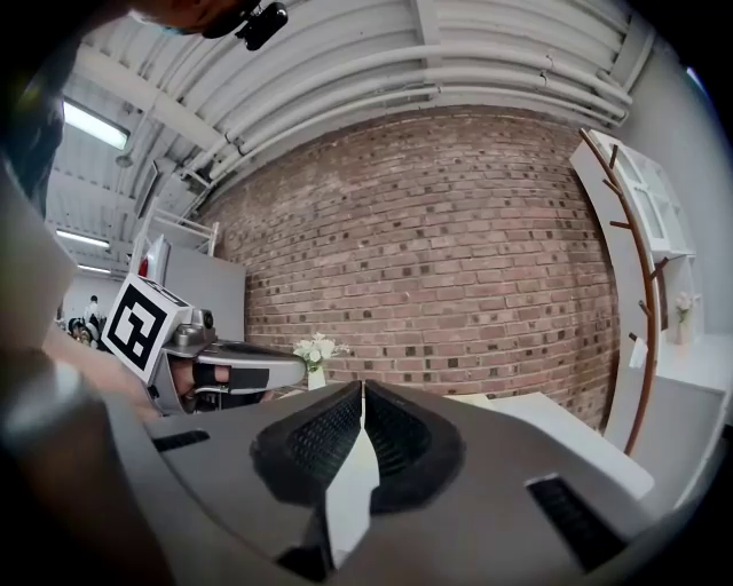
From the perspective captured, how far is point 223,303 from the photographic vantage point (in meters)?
0.818

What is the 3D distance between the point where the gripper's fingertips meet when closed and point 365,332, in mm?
677

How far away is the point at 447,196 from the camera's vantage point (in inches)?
28.55

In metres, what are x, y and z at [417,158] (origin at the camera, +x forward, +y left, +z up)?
(0.789, -0.293, 0.765)

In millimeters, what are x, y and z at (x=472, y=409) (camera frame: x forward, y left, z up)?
(61, -48, -50)

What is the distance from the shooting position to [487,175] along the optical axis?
2.195 feet

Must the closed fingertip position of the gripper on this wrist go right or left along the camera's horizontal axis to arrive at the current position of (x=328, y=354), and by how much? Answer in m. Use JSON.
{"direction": "left", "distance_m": 0.128}

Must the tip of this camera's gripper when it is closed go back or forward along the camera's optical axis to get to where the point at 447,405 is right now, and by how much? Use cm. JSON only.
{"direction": "back", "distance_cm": 4.1}

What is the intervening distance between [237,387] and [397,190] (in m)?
0.967

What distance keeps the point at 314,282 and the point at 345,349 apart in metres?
0.381

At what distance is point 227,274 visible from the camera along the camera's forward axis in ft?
2.779

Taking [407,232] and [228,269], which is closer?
[407,232]

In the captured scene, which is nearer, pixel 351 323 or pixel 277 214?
pixel 351 323

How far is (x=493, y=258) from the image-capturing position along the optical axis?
2.100ft

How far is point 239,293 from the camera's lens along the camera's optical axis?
3.047ft

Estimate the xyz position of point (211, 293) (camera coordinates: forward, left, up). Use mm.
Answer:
(744, 819, 12)

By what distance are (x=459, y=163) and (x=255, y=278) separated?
4.579ft

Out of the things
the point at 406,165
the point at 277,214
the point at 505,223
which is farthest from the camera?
the point at 277,214

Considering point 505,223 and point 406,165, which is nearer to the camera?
point 505,223

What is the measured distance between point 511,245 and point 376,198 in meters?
0.692

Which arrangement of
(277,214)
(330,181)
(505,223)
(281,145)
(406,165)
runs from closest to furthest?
(505,223)
(406,165)
(330,181)
(277,214)
(281,145)

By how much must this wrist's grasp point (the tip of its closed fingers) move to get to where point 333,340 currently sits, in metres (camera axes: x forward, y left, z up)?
(0.709, 0.143, -0.164)

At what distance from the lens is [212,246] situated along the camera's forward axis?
3.740 feet

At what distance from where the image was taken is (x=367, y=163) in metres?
0.879

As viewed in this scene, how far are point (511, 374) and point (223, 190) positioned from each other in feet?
9.022

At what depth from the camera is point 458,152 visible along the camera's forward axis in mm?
722

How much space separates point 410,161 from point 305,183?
0.682 m
